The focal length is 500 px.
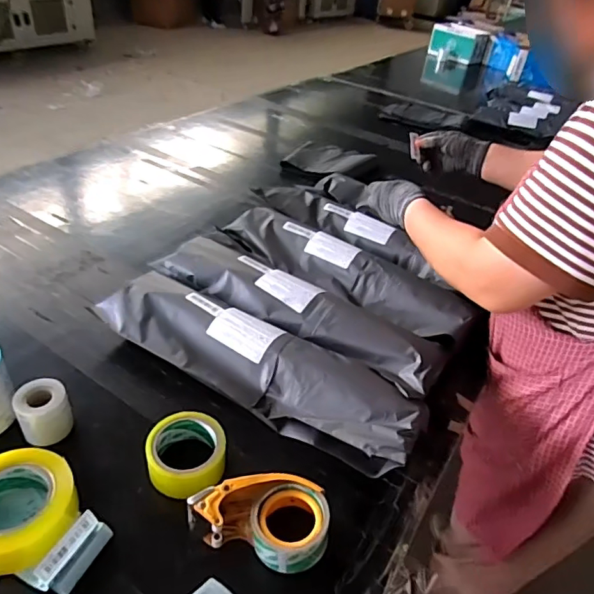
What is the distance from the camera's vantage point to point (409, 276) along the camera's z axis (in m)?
0.91

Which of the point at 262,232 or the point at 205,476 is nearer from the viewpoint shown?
the point at 205,476

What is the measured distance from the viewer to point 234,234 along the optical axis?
1014 millimetres

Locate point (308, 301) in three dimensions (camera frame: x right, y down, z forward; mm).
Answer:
(18, 8, 811)

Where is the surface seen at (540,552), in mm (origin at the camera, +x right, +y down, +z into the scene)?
(415, 436, 845)

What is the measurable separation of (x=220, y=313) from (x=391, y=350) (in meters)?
0.27

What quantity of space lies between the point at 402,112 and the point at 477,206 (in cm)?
70.0

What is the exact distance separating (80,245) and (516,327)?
81.6 cm

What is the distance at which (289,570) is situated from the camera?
542mm

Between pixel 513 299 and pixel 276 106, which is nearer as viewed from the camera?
pixel 513 299

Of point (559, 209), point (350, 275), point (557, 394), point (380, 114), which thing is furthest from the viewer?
point (380, 114)

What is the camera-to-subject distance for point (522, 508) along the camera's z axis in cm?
81.6

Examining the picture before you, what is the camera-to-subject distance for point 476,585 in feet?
3.12

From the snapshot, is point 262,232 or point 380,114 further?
point 380,114

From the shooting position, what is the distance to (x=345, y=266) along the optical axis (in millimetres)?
919

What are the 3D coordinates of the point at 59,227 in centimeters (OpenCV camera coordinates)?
(-50.1, -14.8, 104.7)

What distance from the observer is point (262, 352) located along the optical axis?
72.5 centimetres

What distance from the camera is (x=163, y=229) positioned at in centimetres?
108.1

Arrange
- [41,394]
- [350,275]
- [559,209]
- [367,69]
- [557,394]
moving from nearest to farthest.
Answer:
1. [559,209]
2. [41,394]
3. [557,394]
4. [350,275]
5. [367,69]

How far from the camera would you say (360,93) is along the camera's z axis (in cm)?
198.4

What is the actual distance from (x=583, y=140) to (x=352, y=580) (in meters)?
0.55

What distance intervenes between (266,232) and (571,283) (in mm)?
579

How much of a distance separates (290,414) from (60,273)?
528 millimetres
